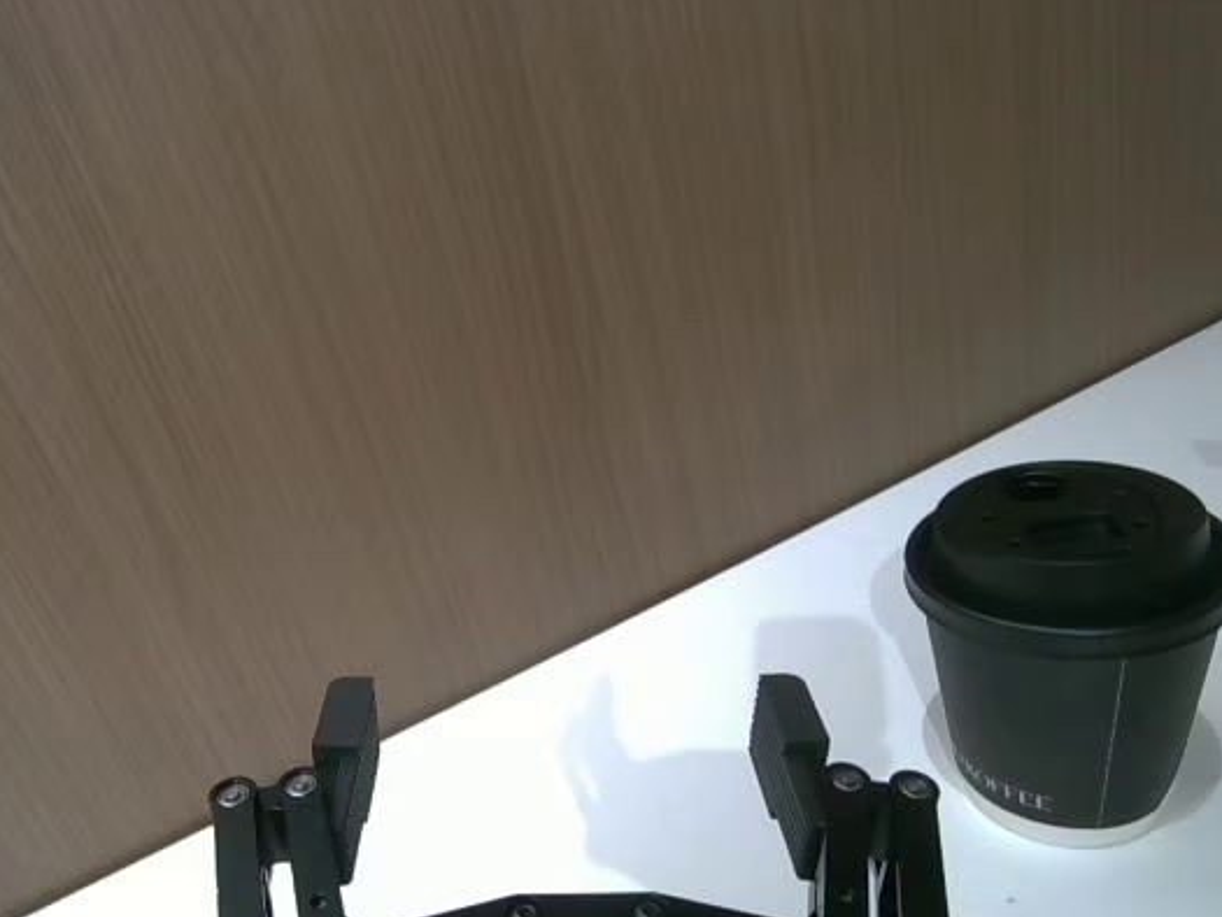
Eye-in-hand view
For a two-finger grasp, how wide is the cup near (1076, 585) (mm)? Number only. 85
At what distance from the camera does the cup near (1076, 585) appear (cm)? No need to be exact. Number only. 25
